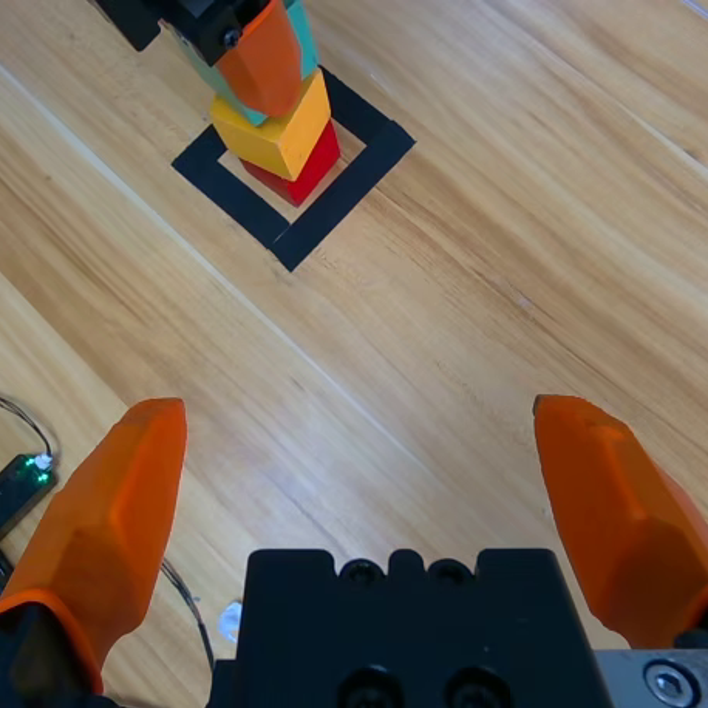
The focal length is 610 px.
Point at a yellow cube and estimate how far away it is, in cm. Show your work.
Location: (280, 146)
Opposite edges: (226, 146), (328, 118)
Size in pixels = √((328 - 226)² + (146 - 118)²) = 106 px
Actual size ≈ 5.2 cm
Distance from the camera = focal length × actual size / size in pixels = 610 × 5.2 / 106 = 29.9 cm
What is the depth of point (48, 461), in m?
0.339
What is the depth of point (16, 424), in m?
0.353
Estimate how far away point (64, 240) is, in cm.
36.3
